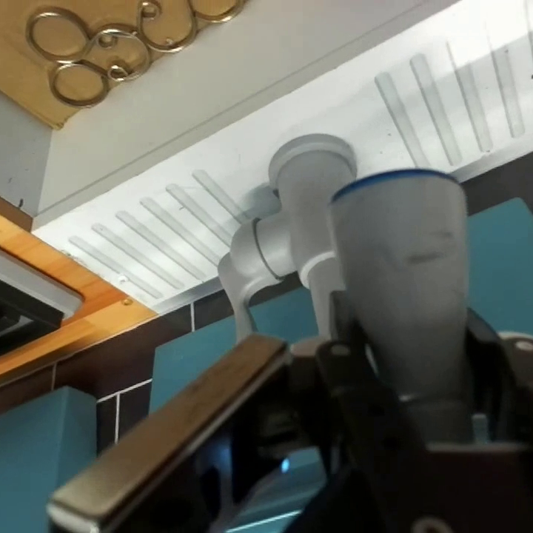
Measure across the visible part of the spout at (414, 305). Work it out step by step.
Actual span ≈ 3.2 cm
Edge pixels: (350, 307), (468, 304)
Apparent span = √((468 - 350)² + (307 - 304)²) = 118 px
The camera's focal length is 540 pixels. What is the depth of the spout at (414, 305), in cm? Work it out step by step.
Depth = focal length · actual span / apparent span = 540 · 3.2 / 118 = 14.6 cm
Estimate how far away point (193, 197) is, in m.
0.32
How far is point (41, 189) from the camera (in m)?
0.34
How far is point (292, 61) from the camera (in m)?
0.28
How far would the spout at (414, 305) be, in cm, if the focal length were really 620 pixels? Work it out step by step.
Depth = focal length · actual span / apparent span = 620 · 3.2 / 118 = 16.8 cm
